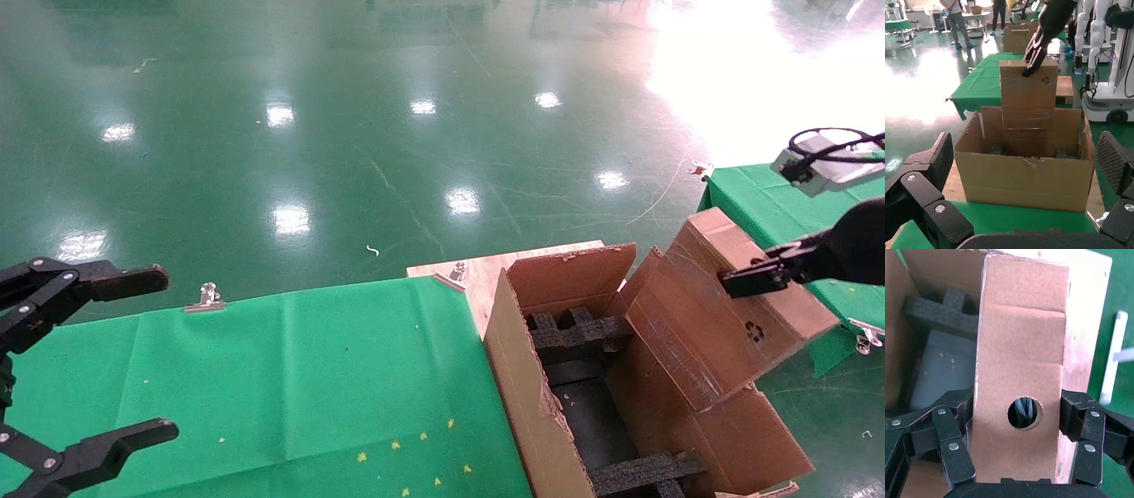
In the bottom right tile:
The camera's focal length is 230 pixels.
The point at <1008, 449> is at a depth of 13cm.
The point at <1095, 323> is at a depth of 109cm.
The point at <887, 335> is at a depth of 42cm.
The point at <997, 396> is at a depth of 13cm.
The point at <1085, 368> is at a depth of 111cm.
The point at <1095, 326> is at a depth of 110cm.
